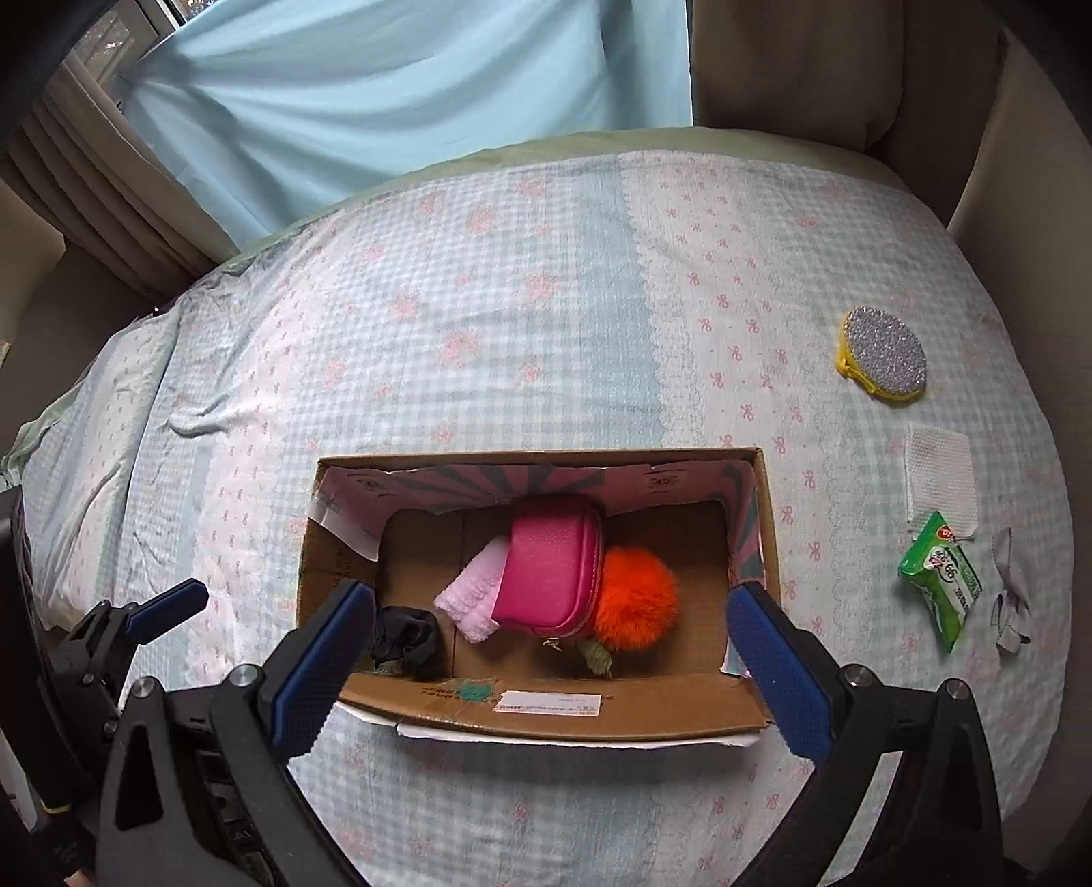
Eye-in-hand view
So if the magenta leather pouch near <547, 592> were to go to where the cardboard box near <669, 691> is, what's that move in the camera's left/right, up/down and forward/back?
8.1 cm right, 6.9 cm down and 1.8 cm back
Based on the photo, is the magenta leather pouch near <547, 592> narrow enough to grip with fingers that open to 8 cm?
yes
